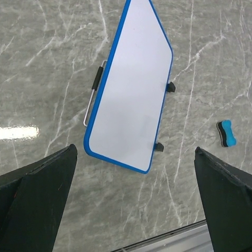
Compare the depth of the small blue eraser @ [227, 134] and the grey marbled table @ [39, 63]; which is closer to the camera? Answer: The grey marbled table.
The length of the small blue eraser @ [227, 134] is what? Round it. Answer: 3 inches.
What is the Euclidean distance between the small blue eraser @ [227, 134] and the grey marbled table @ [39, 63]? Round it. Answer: 19 inches.
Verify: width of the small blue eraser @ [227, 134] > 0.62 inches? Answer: Yes.
